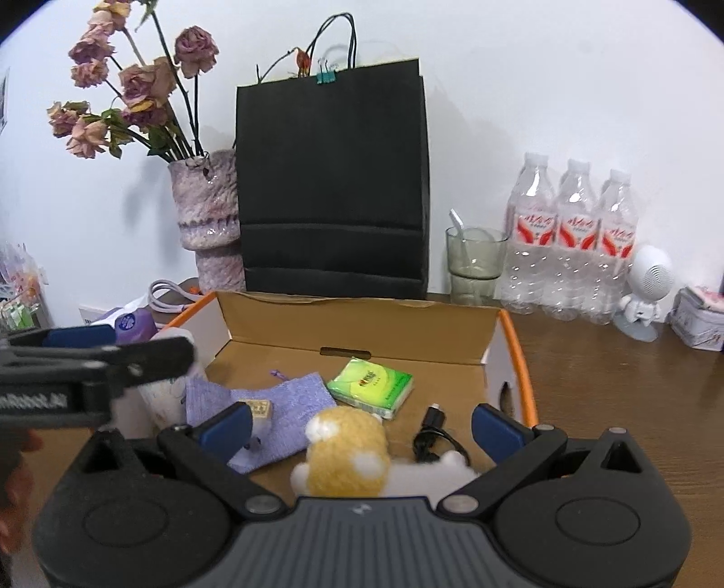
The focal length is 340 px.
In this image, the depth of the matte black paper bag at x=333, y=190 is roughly 37.9 cm.
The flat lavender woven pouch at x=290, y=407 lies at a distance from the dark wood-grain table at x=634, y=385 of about 37.8 cm.
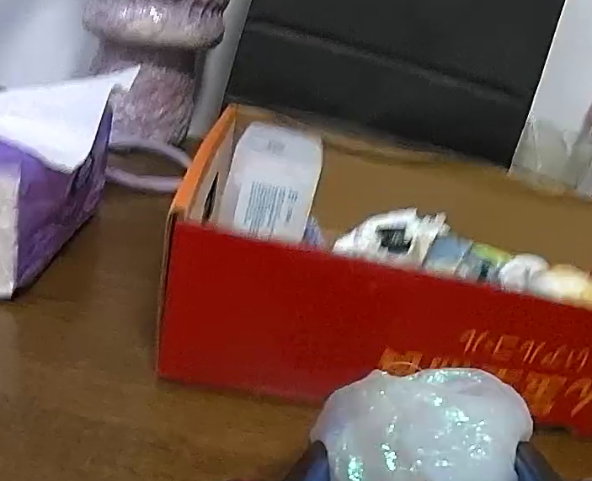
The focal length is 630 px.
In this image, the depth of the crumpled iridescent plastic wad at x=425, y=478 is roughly 12.4 cm.
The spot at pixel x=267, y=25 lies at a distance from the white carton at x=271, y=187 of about 26.7 cm.
